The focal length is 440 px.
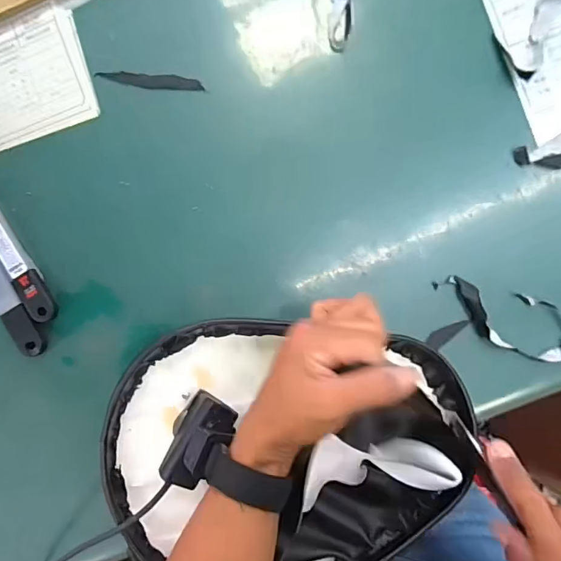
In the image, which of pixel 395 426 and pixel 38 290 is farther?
pixel 38 290

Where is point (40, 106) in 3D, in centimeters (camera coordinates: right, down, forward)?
(-22.7, -16.2, 38.5)

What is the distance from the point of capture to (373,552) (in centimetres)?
33.0

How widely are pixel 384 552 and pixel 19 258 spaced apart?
1.269ft

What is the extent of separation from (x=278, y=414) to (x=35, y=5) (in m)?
0.424

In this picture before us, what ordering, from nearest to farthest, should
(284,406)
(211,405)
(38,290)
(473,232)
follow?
(284,406), (211,405), (38,290), (473,232)

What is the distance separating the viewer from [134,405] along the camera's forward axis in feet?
1.147

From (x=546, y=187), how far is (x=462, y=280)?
10.5 centimetres

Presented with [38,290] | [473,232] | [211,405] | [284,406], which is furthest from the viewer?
[473,232]

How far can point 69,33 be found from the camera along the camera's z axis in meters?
0.396

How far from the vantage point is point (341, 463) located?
0.353 meters

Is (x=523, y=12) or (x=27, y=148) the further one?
(x=523, y=12)

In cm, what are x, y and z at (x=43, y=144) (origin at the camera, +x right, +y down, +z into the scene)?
(-22.6, -12.8, 38.8)

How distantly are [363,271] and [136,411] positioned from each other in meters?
0.236

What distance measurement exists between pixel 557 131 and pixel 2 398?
0.556 meters

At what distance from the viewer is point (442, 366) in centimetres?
37.3

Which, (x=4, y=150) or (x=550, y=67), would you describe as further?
(x=550, y=67)

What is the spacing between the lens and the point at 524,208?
43.7 cm

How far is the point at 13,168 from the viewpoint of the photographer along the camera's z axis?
1.256 ft

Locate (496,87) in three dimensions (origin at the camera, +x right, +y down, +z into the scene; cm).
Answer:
(17.4, -16.1, 43.7)

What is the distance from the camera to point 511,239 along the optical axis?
1.427 ft

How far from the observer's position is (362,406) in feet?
0.856

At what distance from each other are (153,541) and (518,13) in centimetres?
54.0
